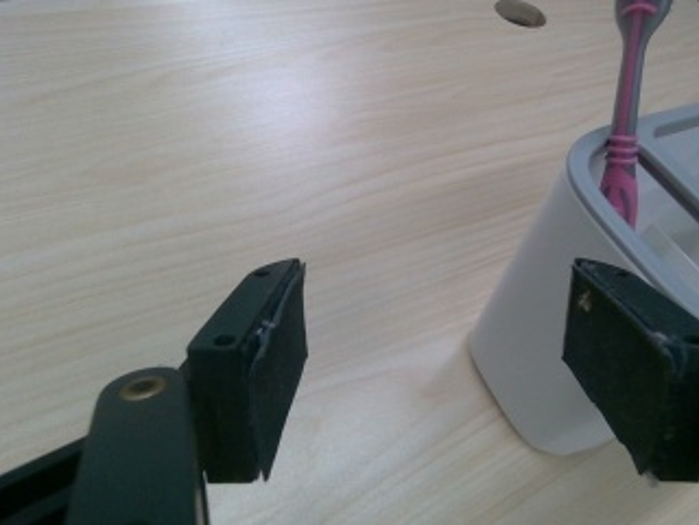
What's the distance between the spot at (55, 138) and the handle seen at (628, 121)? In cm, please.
28 centimeters
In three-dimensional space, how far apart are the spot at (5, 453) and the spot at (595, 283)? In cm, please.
20 centimeters
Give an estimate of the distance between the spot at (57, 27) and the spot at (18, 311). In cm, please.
22 centimeters
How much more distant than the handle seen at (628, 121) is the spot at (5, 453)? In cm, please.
5 centimeters
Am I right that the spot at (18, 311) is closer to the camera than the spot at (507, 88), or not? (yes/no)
yes
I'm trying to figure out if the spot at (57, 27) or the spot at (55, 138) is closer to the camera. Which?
the spot at (55, 138)
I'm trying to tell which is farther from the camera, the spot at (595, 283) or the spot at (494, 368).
the spot at (494, 368)
